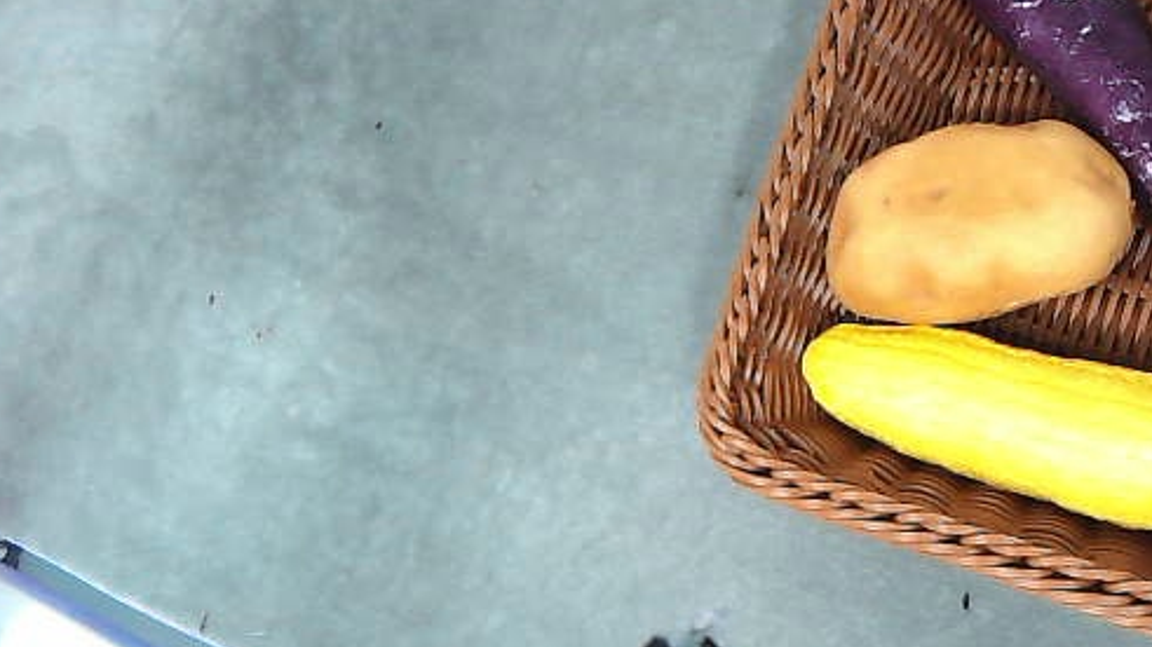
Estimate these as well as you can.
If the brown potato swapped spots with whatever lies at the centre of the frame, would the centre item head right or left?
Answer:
right
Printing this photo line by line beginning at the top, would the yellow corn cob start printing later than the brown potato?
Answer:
yes
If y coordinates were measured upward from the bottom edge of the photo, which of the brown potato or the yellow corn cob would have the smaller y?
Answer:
the yellow corn cob
